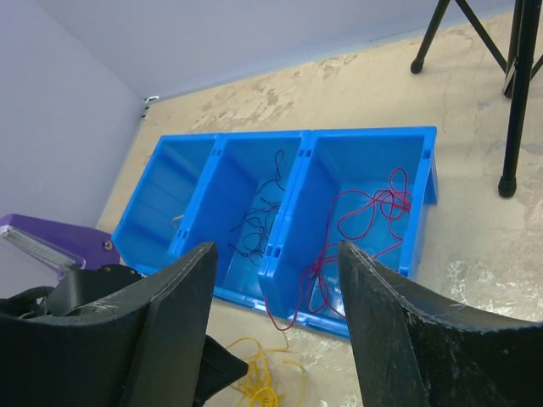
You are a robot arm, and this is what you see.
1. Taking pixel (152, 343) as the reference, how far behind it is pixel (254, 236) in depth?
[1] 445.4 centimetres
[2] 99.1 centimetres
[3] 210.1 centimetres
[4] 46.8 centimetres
[4] 46.8 centimetres
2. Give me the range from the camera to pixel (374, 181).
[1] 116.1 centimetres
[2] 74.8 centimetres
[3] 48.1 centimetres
[3] 48.1 centimetres
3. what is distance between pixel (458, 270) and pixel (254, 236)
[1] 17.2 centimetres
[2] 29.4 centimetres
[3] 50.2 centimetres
[2] 29.4 centimetres
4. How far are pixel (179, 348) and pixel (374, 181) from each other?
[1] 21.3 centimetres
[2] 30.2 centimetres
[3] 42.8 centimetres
[3] 42.8 centimetres
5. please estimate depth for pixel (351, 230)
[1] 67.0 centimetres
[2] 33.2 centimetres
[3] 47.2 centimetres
[3] 47.2 centimetres
